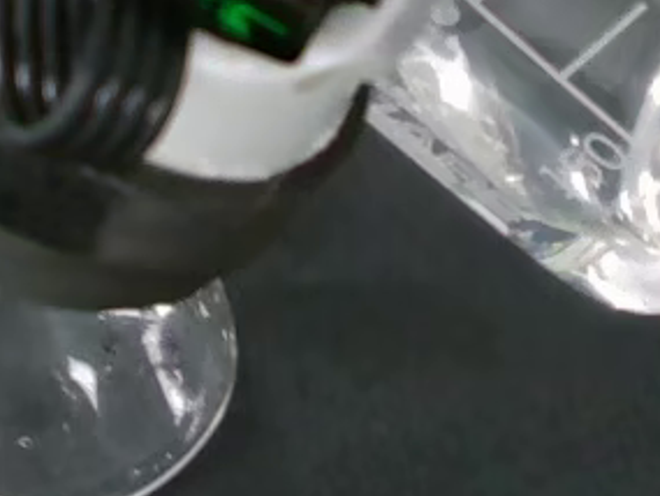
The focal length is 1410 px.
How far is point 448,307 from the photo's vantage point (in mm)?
267

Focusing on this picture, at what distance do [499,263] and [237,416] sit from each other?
0.191 ft

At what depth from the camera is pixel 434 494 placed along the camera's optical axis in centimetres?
24.4

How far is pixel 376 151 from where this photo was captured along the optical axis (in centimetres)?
29.3

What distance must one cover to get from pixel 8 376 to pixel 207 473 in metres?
0.042

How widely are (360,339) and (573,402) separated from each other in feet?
0.136

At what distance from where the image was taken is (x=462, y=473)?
0.245 m

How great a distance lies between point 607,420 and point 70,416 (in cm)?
9.7

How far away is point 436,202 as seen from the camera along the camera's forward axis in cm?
28.3

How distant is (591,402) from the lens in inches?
9.87

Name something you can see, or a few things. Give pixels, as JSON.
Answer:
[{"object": "standing beaker", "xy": [3, 367]}]

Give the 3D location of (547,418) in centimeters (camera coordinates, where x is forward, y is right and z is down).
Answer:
(25.0, 3.9, 3.0)

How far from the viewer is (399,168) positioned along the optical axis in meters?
0.290

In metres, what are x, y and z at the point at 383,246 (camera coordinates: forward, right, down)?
(0.278, 0.010, 0.000)

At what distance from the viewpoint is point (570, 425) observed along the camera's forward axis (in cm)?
24.8
